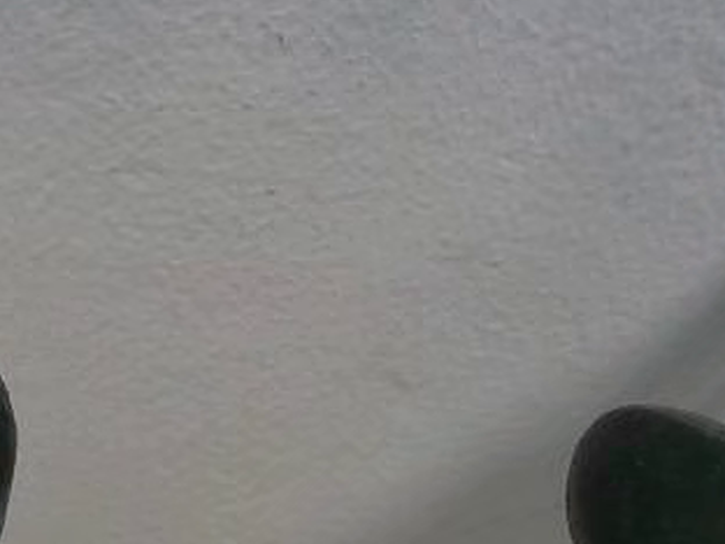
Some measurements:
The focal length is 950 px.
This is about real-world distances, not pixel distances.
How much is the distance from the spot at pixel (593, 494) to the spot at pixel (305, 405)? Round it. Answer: 5 inches.
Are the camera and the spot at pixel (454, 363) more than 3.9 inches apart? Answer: Yes.
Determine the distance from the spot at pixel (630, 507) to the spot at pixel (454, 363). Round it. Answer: 6 inches.
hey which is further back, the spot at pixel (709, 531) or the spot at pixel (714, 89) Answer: The spot at pixel (714, 89).
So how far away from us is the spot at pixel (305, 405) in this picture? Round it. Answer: 9 inches.
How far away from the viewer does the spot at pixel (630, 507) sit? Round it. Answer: 4 inches.
